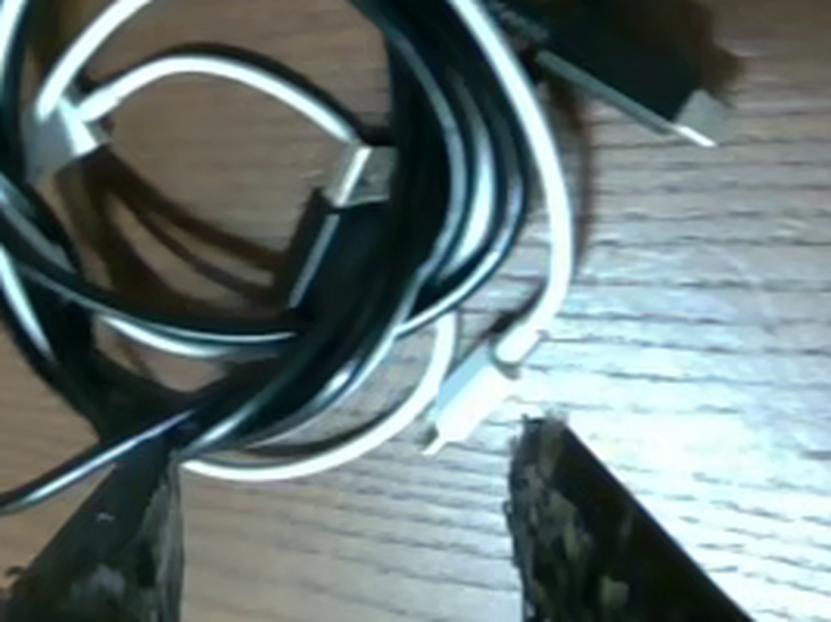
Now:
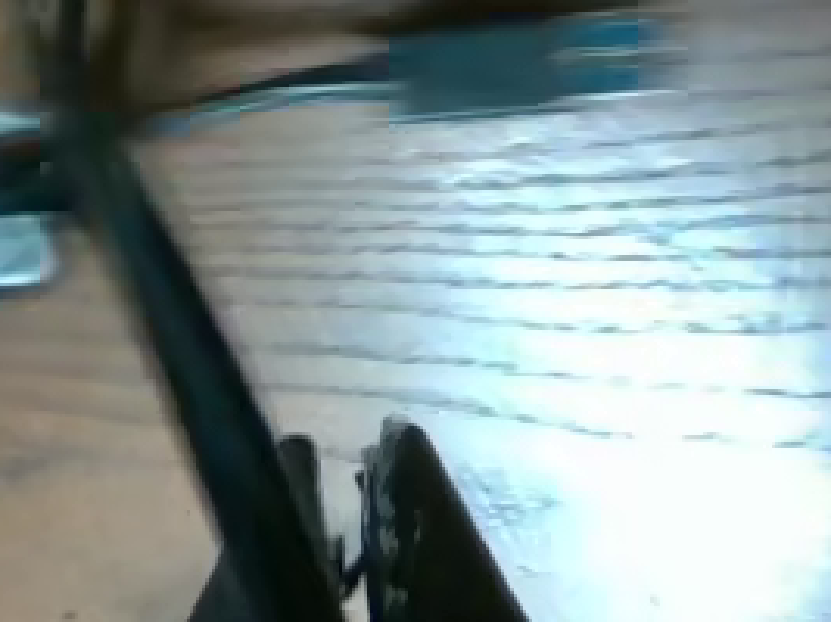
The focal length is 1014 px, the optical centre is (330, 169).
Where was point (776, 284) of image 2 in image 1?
out of view
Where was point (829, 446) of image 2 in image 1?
out of view
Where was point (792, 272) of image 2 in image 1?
out of view
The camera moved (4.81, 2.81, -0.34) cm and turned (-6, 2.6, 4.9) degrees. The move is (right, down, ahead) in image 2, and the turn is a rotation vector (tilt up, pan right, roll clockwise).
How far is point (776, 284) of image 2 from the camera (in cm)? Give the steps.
Same point in image 1: out of view, so can't triangulate
Depth by eye ≈ 14.8 cm
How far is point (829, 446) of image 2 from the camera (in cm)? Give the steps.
Same point in image 1: out of view, so can't triangulate
Depth by eye ≈ 15.4 cm
